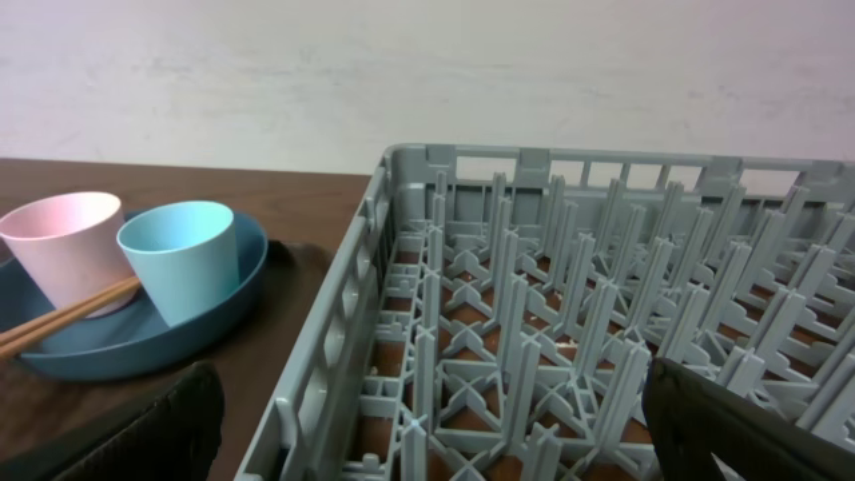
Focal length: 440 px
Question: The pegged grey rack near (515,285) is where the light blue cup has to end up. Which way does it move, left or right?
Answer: right

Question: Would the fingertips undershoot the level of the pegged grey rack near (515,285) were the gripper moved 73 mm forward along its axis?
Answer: yes

